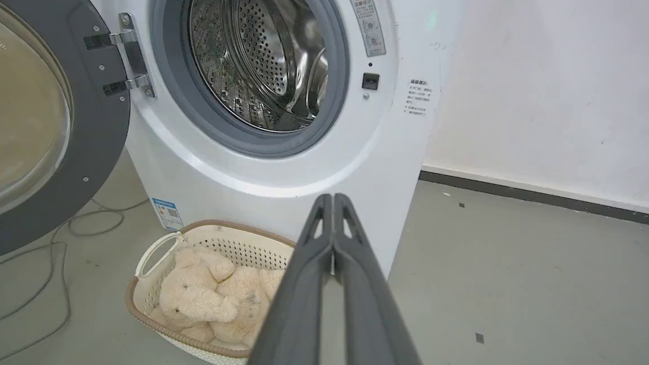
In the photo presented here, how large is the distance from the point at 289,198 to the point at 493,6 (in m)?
0.692

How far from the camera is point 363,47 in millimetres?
370

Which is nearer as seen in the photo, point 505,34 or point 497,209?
point 505,34

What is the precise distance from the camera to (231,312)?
468mm

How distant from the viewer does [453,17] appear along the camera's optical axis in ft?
1.008

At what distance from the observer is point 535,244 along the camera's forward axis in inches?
31.11

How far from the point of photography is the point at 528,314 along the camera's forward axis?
2.014 feet

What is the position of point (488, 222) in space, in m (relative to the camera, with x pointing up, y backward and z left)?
(-0.127, -0.859, -0.516)

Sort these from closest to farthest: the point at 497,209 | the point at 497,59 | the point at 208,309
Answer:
the point at 208,309, the point at 497,59, the point at 497,209

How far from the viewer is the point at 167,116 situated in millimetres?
541

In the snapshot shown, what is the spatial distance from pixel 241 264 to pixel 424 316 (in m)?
0.438

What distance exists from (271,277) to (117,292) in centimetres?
38.3

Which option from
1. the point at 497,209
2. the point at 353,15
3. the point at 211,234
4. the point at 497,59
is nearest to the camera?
the point at 353,15

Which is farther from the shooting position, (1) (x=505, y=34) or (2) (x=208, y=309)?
(1) (x=505, y=34)

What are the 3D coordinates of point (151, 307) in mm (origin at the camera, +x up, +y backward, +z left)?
(-234, -505, 324)

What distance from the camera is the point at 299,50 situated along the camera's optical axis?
0.761 m

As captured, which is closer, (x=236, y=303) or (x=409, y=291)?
(x=236, y=303)

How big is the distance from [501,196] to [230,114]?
0.925 metres

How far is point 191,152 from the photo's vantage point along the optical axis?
1.883 feet

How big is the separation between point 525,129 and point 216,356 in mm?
972

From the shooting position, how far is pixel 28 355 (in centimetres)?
50.2

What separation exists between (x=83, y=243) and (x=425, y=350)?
0.908m

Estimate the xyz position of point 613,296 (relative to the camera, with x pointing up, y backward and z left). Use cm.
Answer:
(-28.9, -64.8, -72.9)
